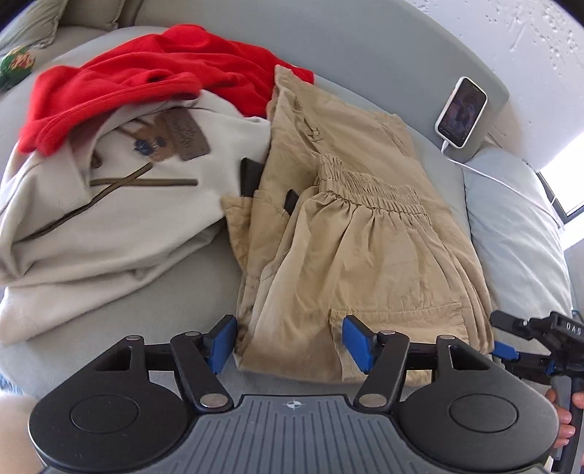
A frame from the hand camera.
Depth estimate for the cream sweater at (110, 219), please.
1: 238 mm 2: 69 mm 3: 128 mm 4: 37 mm
3
Tell which is farther away: the phone at (461, 112) or the spot at pixel (280, 255).
1: the phone at (461, 112) 2: the spot at pixel (280, 255)
1
In three-dimensional space, how far apart are the cream sweater at (110, 219) and the spot at pixel (208, 264)?
1: 41 mm 2: 225 mm 3: 128 mm 4: 73 mm
4
What depth would a depth sensor at the camera report for the grey sofa at (365, 47)?
1: 437 mm 2: 228 mm
1
the camera and the spot at pixel (208, 264) more than 130 mm apart?
1: Yes 2: No
1
Measure how far the phone at (461, 112) and the spot at pixel (147, 250) are from each other.
1: 1293 mm 2: 629 mm
2
